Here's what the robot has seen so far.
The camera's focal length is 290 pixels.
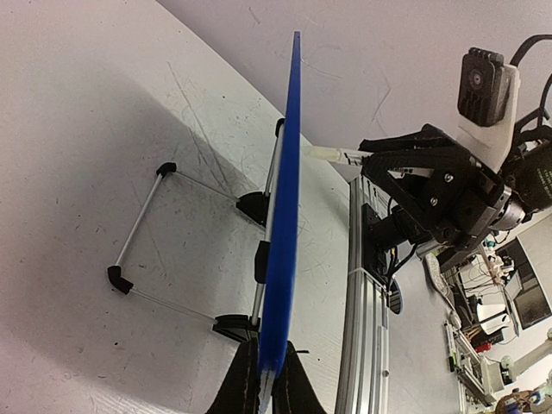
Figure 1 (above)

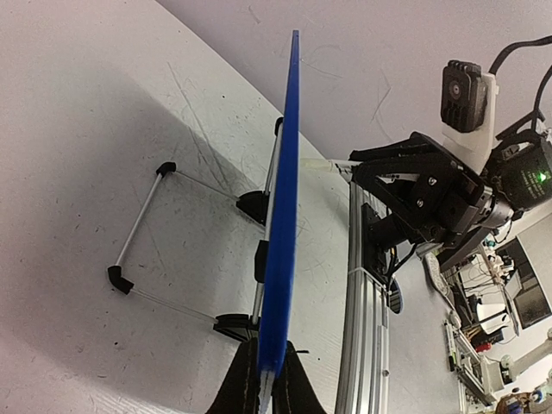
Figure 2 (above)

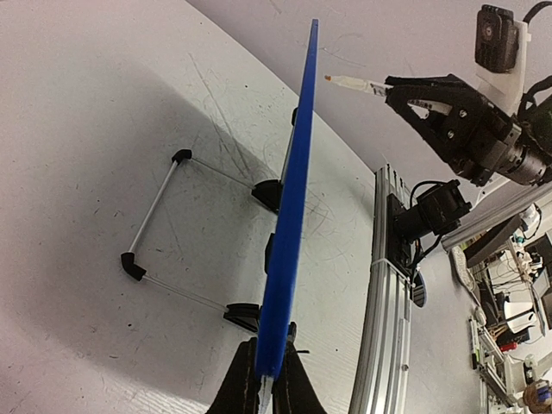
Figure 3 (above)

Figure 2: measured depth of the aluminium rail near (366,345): 38.6 cm
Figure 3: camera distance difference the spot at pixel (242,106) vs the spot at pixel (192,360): 23.6 cm
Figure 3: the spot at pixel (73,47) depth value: 28.9 cm
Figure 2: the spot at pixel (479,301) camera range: 311.2 cm
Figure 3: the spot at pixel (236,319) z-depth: 26.1 cm
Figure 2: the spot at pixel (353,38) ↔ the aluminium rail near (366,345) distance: 57.5 cm
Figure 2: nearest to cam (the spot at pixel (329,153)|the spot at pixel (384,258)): the spot at pixel (384,258)
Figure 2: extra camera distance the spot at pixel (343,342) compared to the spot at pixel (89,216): 15.0 cm
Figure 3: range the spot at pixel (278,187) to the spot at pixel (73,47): 33.5 cm
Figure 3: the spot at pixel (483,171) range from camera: 19.4 cm
